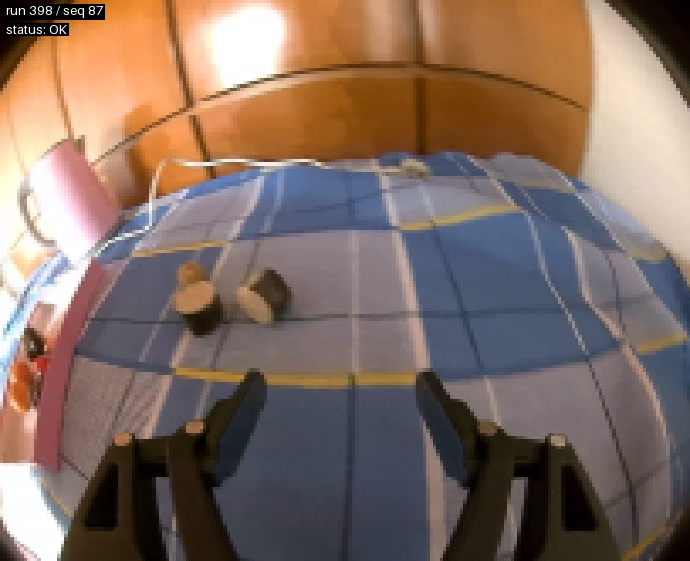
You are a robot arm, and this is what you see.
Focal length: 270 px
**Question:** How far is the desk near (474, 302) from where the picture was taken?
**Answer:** 176 mm

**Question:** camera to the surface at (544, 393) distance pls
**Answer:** 119 mm

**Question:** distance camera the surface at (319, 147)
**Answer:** 397 mm

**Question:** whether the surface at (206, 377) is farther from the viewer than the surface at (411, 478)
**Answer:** yes

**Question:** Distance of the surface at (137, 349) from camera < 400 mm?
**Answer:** yes

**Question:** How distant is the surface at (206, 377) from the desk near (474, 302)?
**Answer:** 194 mm

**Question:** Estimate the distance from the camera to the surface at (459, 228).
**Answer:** 223 mm

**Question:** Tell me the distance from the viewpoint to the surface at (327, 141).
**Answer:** 390 mm

